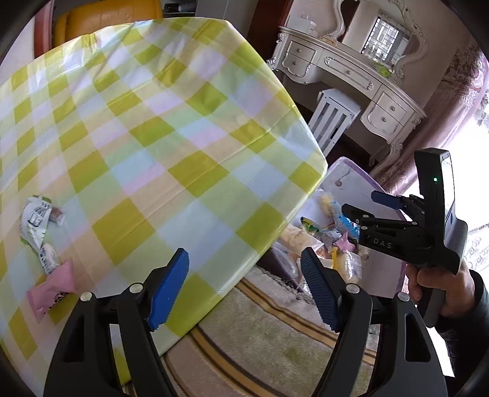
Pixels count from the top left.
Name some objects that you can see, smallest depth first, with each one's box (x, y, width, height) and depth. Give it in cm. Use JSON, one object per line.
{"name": "clear snack package", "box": [333, 247, 29, 37], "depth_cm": 29.2}
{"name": "purple white plastic bin", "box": [292, 157, 114, 140], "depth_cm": 29.4}
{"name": "clear snack package", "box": [278, 224, 46, 32], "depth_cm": 29.7}
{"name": "pink snack packet", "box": [334, 232, 21, 20], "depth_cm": 32.5}
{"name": "clear snack package", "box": [319, 193, 16, 24], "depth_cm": 41.7}
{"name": "white vanity table", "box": [267, 27, 159, 151], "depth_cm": 83.3}
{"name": "white stool", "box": [308, 89, 53, 67], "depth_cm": 94.0}

